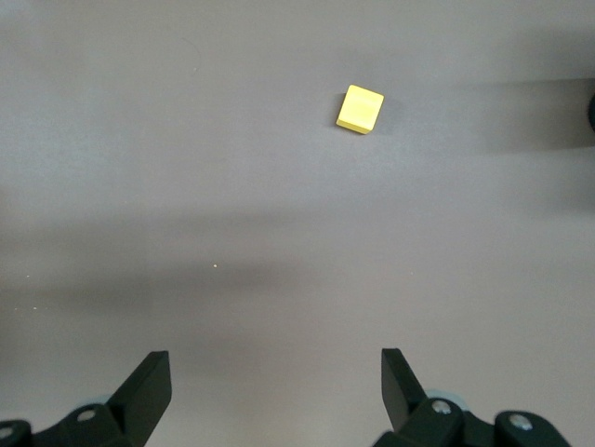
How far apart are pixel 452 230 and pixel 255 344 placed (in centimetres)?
36.7

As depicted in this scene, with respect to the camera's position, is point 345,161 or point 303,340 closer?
point 345,161

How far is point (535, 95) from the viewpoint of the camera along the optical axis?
532mm

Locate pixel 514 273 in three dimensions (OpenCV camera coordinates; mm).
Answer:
(341, 77, 567)

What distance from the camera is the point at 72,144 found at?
56.4cm

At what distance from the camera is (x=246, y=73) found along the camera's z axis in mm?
542

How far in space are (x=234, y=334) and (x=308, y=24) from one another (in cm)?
49.8

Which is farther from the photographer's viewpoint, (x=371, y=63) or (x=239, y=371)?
(x=239, y=371)

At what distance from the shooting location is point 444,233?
56.3 centimetres

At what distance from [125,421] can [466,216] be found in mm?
550

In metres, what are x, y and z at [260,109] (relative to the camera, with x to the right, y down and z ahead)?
(-0.060, -0.176, 0.549)

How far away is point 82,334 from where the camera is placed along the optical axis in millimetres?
605

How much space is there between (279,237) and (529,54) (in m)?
0.461

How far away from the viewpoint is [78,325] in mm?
603

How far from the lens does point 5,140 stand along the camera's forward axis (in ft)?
1.853

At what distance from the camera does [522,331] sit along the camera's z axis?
579mm

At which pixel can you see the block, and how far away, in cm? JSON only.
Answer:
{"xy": [360, 110], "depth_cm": 49.7}
